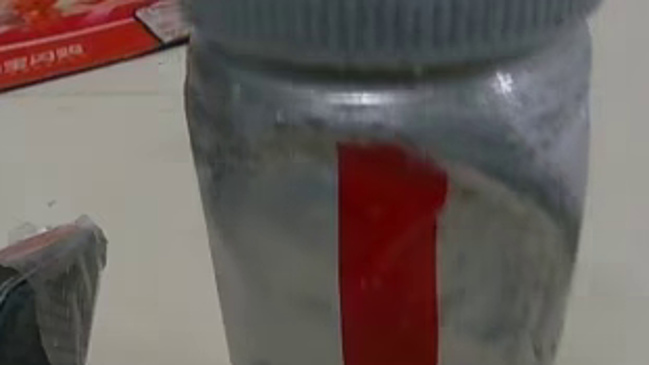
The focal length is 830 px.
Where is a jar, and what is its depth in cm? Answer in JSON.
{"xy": [387, 76], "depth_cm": 7.7}
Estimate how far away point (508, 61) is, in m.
0.08
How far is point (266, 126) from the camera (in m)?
0.08
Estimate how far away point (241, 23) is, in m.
0.08
